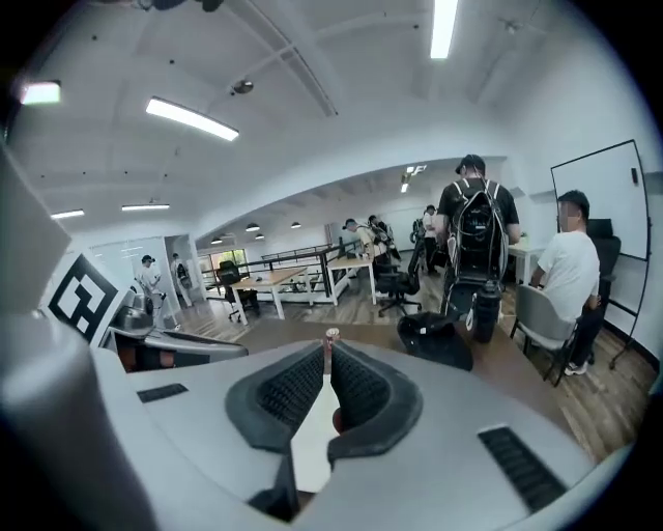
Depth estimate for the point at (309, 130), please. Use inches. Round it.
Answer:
92 inches
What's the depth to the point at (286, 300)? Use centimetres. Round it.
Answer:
324 centimetres
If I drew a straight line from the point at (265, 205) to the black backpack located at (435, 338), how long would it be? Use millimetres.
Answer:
3326 millimetres
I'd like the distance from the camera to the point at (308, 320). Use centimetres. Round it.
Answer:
237 centimetres
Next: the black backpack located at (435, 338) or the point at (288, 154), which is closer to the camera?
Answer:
the black backpack located at (435, 338)
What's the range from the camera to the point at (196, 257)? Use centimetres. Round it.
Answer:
414 centimetres
